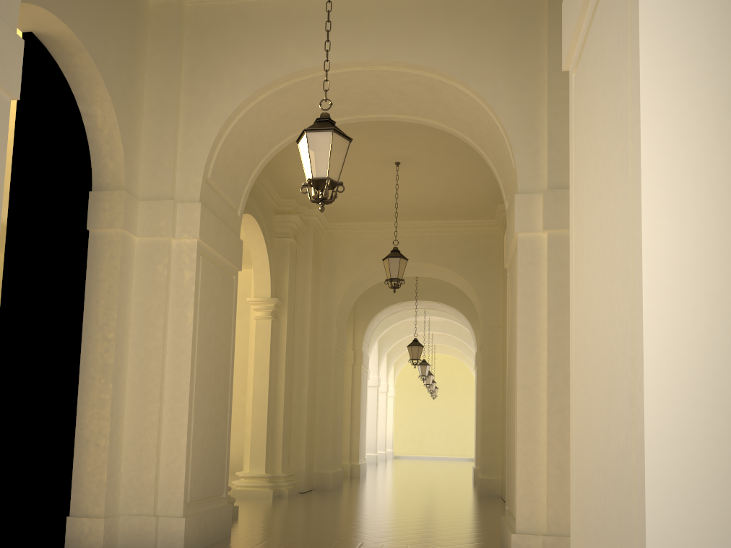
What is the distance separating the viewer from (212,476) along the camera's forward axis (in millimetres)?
7517

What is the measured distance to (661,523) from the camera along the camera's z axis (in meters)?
2.00

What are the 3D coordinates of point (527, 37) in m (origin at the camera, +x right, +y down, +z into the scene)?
(1.78, -2.56, 7.46)

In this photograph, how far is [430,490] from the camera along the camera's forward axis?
604 inches

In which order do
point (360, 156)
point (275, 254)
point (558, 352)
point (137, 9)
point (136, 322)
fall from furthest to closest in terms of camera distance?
point (275, 254)
point (360, 156)
point (137, 9)
point (136, 322)
point (558, 352)

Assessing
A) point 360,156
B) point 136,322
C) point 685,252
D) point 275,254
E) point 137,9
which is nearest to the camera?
point 685,252

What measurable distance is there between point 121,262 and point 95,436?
1.92 metres

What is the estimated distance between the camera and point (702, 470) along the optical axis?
6.64ft

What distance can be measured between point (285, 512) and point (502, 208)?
828 centimetres

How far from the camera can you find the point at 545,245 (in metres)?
6.85

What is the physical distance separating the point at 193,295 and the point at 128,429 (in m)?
1.68

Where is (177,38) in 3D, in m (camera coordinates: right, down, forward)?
(-2.22, -2.73, 7.99)

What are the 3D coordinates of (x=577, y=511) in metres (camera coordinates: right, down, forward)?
(1.10, 1.22, 3.12)

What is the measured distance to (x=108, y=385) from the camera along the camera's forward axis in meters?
6.73

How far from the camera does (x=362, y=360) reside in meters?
19.9

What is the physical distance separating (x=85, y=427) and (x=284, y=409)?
7262mm

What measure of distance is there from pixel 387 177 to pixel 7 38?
30.8ft

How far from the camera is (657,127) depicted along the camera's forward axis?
2.34 m

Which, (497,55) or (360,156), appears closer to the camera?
(497,55)

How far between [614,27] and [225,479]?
695 cm

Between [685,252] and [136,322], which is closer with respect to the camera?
[685,252]

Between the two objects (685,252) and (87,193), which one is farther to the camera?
(87,193)

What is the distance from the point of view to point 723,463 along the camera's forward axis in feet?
6.63
